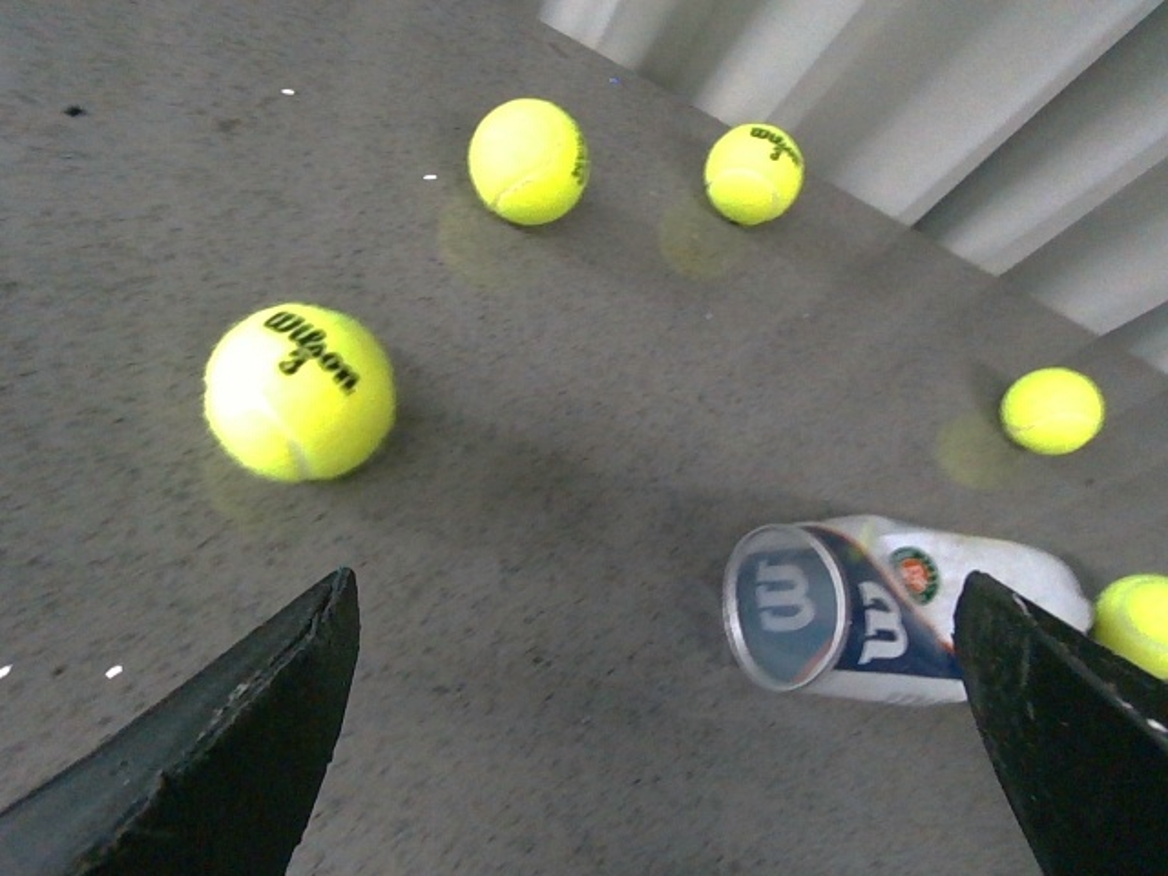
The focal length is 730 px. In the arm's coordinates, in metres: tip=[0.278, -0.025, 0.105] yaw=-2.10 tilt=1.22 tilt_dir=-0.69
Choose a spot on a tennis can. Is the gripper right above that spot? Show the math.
Tennis can: pixel (895, 612)
Going straight down, the gripper lands at: (347, 840)
Gap right in the image ≈ 0.203 m
Gap up in the image ≈ 0.095 m
Image right, in the arm's axes = (cos(yaw), sin(yaw)) = (cos(-2.10), sin(-2.10)) = (-0.505, -0.863)
Image up, in the arm's axes = (-sin(yaw), cos(yaw)) = (0.863, -0.505)
Move = gap right * image right + gap up * image up = 0.203 * (-0.505, -0.863) + 0.095 * (0.863, -0.505) = (-0.021, -0.223) m
Target = tip + move = (0.278, -0.025) + (-0.021, -0.223) = (0.257, -0.248) m
Distance to move = sqrt((-0.021)^2 + (-0.223)^2) = 0.224 m
Lined up (within 0.02 m)? 0.224 >= 0.02, so no
